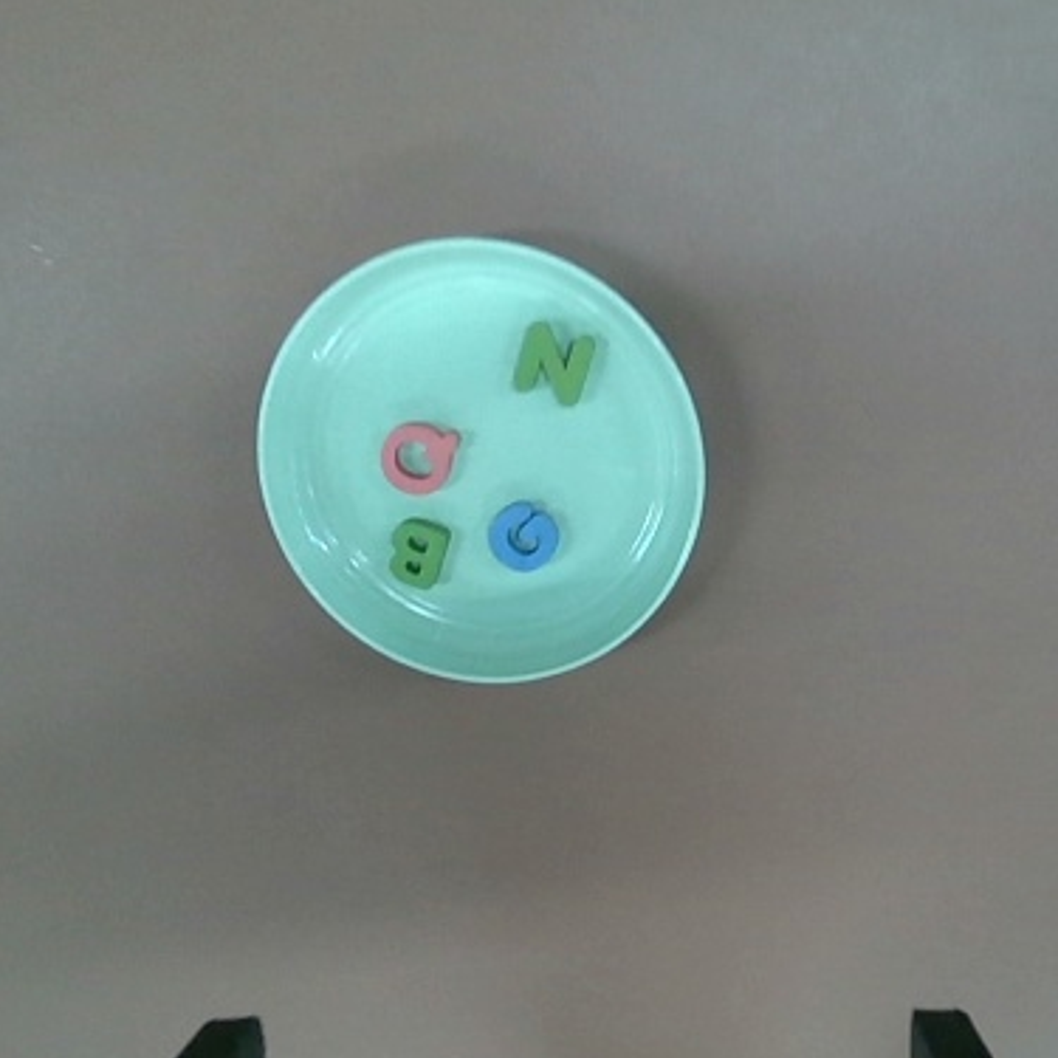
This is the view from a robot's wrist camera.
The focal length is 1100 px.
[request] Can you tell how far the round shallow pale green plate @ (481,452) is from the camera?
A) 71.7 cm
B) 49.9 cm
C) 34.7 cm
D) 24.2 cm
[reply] B
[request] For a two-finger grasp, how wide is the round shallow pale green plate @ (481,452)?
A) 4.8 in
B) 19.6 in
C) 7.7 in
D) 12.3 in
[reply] C
